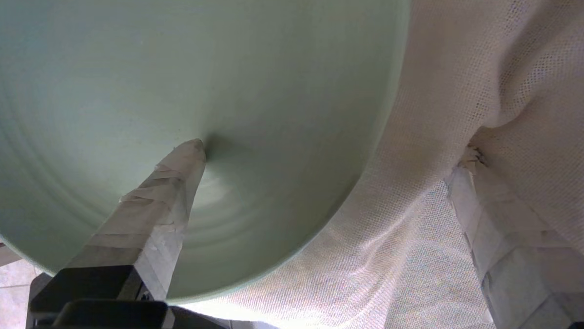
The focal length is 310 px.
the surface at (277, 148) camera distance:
4.5 inches
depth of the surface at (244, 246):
4.3 inches
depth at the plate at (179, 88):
4.9 inches
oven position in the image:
not in view
